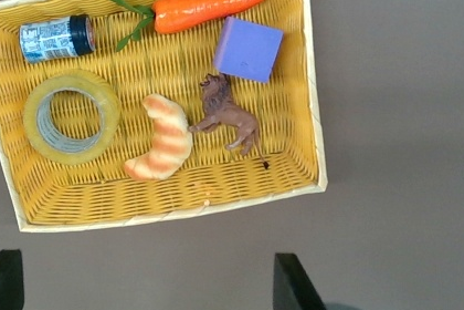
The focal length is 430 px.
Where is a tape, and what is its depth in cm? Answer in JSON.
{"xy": [56, 146], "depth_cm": 52.8}
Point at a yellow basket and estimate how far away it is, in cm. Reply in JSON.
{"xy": [56, 198], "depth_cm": 55.3}
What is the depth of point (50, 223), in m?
0.518
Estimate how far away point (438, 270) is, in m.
0.569
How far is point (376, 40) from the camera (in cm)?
51.4
